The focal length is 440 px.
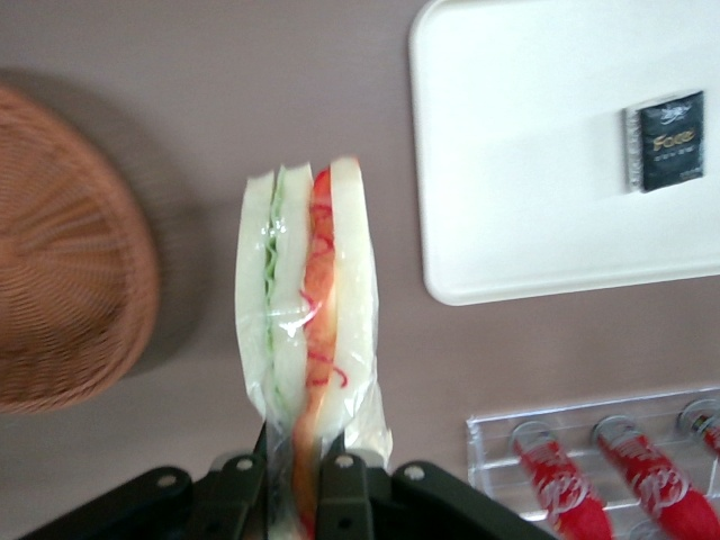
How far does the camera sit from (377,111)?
1.225 ft

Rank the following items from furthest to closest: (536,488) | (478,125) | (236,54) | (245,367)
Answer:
(536,488) > (478,125) > (236,54) > (245,367)

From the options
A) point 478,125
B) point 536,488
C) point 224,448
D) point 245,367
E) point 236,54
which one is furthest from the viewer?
point 224,448

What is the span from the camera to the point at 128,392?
1.517 feet

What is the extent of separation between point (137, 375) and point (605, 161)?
50.5cm

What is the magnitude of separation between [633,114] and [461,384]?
30.3 centimetres

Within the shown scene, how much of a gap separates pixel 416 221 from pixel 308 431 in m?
0.308

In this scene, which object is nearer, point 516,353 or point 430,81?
point 430,81

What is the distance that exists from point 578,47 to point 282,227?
1.139ft

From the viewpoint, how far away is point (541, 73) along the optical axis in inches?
14.37

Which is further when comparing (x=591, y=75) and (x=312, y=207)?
(x=591, y=75)

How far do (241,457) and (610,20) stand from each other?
0.421 m

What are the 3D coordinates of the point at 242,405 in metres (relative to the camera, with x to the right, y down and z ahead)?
(-0.132, 0.142, 0.475)

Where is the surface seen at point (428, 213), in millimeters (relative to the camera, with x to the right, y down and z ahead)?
(60, -58, 404)

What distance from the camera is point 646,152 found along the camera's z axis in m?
0.365

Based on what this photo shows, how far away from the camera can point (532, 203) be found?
405 millimetres

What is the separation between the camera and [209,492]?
96 mm

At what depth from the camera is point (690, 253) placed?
43.0cm

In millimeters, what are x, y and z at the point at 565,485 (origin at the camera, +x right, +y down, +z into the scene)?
(195, 202, 417)

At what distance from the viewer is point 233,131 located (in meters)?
0.373

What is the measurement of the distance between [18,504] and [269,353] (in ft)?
1.935

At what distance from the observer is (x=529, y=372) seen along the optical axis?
47.6 centimetres
